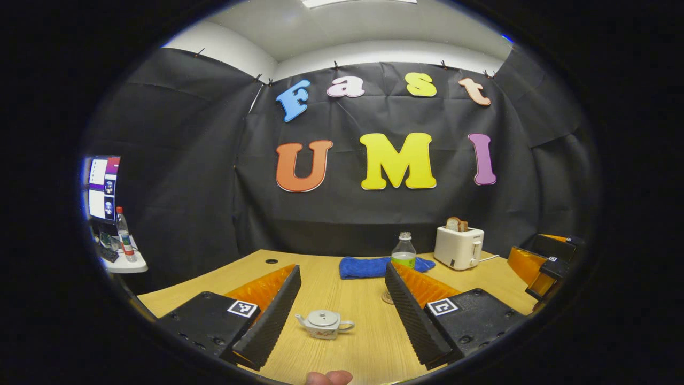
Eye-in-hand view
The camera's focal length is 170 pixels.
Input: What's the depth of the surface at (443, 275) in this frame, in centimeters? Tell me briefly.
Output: The z-distance from the camera to the surface at (443, 275) is 44.9 centimeters.
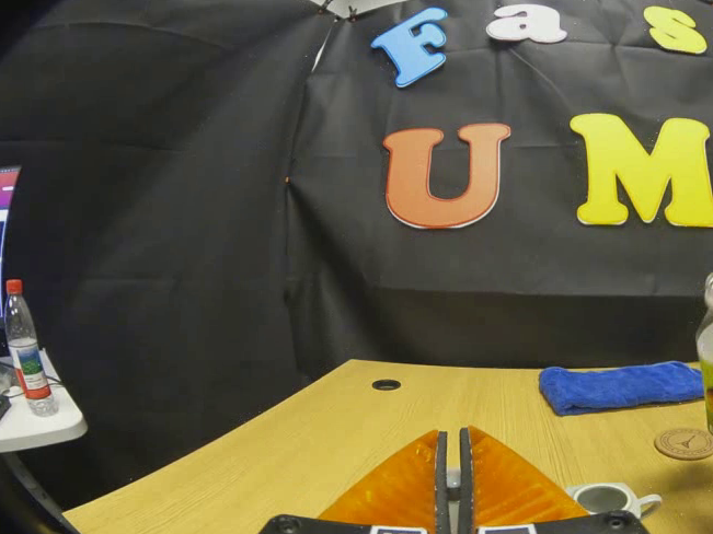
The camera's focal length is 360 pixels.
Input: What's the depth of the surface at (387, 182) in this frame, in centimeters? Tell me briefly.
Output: The z-distance from the camera to the surface at (387, 182) is 87.3 centimeters.
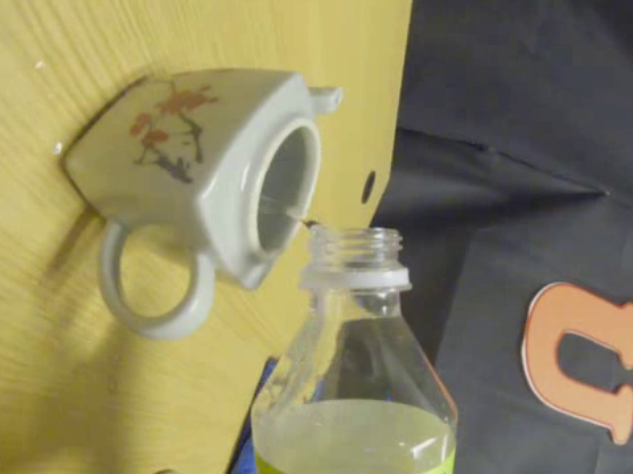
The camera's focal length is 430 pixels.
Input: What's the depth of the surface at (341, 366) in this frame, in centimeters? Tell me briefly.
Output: The z-distance from the camera to the surface at (341, 366) is 10.5 centimeters.
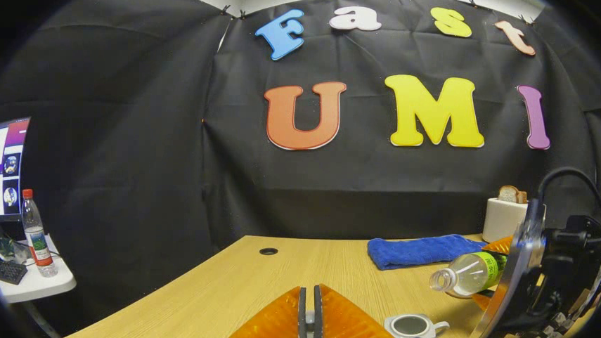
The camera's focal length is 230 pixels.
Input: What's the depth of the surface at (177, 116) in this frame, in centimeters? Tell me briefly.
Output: The z-distance from the camera to the surface at (177, 116) is 80.4 centimeters.
